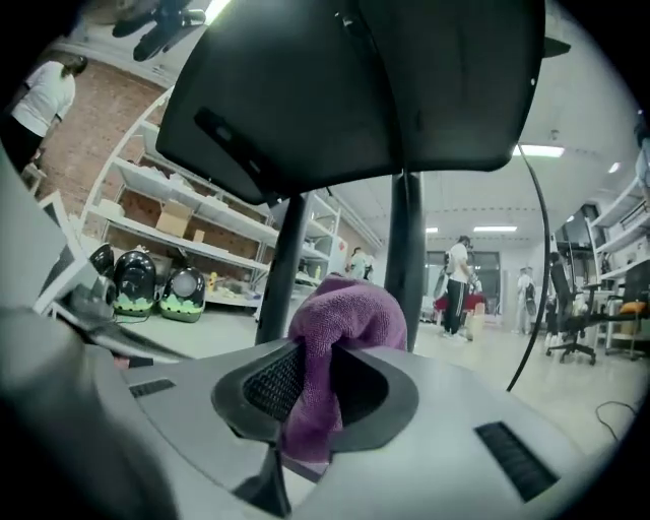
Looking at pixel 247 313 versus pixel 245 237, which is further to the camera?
pixel 245 237

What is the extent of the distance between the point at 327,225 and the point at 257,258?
1.380 metres

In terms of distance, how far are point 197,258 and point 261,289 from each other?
102.5cm

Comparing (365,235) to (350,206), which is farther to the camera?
(365,235)

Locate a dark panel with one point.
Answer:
[354, 91]

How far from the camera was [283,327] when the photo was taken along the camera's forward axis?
25.3 cm

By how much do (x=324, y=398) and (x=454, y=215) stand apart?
4.902 metres

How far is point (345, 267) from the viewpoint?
3306 mm

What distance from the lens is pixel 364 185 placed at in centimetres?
319.9

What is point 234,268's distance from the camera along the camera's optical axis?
2.007 meters

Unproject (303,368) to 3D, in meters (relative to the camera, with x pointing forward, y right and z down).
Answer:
(0.093, -0.013, 0.073)

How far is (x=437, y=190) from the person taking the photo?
2.692 m

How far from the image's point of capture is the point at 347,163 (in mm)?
196

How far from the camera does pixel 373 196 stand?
3.506 m

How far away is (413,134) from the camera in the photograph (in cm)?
12.8

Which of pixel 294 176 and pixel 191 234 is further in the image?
pixel 191 234

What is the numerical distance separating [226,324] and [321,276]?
5.724ft

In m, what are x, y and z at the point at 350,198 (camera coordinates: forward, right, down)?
(3.789, 0.756, -1.637)
